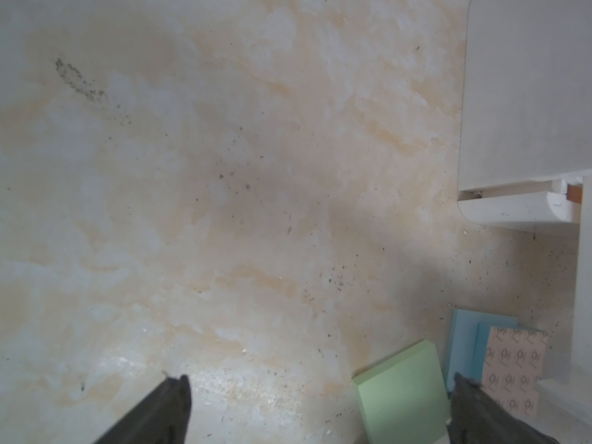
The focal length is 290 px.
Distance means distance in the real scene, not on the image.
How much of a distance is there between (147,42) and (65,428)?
226mm

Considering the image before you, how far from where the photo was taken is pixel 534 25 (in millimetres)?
199

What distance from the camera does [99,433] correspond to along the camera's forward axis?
179 mm

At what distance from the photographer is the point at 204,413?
19.5cm

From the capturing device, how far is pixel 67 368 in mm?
175

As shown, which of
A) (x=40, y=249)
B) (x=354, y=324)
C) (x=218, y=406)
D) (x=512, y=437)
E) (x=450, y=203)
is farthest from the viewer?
(x=450, y=203)

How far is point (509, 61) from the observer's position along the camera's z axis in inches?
8.43

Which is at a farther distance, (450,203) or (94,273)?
(450,203)

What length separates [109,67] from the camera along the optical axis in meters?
0.18

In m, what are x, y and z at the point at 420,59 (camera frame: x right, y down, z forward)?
(0.108, -0.131, 0.243)

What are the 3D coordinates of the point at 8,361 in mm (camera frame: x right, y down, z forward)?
(-162, 73, 167)

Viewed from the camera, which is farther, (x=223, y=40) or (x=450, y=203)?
(x=450, y=203)

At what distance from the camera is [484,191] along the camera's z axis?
0.24 meters

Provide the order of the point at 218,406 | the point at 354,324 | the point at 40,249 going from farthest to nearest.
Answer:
the point at 354,324, the point at 218,406, the point at 40,249

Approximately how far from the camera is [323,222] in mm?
219

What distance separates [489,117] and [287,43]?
170 mm

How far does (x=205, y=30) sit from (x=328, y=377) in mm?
251

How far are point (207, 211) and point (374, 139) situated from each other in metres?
0.14

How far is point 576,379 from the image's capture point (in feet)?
0.60

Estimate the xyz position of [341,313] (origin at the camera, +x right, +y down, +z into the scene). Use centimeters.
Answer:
(3.6, 6.7, 22.3)

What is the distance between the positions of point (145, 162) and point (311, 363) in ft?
0.58

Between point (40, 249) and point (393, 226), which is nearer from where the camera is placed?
point (40, 249)

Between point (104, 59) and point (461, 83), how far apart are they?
27.9cm
